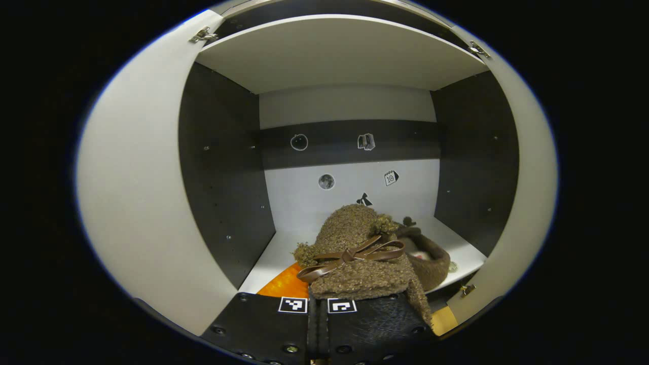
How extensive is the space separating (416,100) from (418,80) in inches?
3.36

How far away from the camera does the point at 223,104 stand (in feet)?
0.659

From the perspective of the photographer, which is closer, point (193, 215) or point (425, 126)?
point (193, 215)

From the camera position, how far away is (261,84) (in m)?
0.257

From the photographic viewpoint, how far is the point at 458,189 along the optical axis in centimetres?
29.0

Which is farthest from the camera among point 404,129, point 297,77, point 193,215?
point 404,129

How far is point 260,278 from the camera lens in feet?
0.858

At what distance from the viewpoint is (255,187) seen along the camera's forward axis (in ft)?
1.115

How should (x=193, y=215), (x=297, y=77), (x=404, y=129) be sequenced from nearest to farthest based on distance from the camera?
1. (x=193, y=215)
2. (x=297, y=77)
3. (x=404, y=129)

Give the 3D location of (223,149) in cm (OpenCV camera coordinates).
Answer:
(-16.1, -6.3, 22.2)

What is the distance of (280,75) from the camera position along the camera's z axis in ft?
0.762

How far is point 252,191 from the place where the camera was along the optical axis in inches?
12.65

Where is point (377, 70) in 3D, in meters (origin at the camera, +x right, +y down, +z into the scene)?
(0.104, -0.248, 0.225)

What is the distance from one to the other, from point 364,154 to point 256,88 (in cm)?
30.1

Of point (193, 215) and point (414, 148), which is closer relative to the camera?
point (193, 215)

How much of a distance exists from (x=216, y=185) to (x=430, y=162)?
483 millimetres

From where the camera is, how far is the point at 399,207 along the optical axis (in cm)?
40.6

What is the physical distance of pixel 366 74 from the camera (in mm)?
247

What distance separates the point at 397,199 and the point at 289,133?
33.6 cm

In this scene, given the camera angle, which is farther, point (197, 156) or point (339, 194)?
point (339, 194)

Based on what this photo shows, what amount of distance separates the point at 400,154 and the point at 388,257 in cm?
34.3

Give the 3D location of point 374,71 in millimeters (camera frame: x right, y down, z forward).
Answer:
(100, -248, 232)

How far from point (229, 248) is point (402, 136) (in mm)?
460
